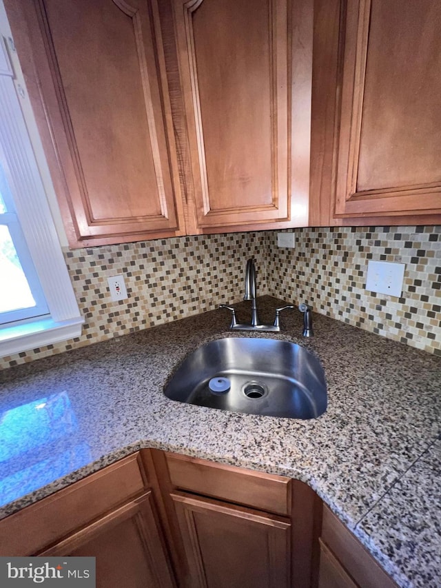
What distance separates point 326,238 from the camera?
3.62 ft

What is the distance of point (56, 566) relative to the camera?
641 millimetres

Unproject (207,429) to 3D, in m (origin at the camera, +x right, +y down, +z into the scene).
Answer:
(-0.03, 0.35, 0.66)

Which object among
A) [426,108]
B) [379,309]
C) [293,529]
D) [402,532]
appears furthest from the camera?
[379,309]

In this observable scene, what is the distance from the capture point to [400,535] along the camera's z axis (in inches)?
16.4

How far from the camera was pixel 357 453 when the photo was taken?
0.55 m

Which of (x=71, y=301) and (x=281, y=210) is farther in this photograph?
(x=71, y=301)

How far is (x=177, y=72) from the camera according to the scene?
78 cm

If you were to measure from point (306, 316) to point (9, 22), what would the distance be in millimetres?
1240

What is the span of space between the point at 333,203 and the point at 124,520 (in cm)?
106

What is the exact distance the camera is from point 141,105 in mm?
785

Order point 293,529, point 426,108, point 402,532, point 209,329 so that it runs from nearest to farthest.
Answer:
point 402,532 < point 426,108 < point 293,529 < point 209,329

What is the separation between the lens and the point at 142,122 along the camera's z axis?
794 mm

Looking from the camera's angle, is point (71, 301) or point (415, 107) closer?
point (415, 107)

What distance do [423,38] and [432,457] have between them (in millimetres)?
838

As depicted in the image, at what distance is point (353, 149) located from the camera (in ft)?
2.12

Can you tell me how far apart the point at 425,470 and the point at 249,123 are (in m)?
0.97

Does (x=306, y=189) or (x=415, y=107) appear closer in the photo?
(x=415, y=107)

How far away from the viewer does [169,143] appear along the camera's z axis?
84 centimetres

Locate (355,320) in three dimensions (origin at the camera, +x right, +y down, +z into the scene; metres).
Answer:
(0.57, 0.11, 1.07)

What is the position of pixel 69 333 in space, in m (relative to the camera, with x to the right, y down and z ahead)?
(-0.64, 0.17, 1.08)

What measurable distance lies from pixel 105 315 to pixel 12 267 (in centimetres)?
39

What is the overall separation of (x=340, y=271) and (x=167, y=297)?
0.80m
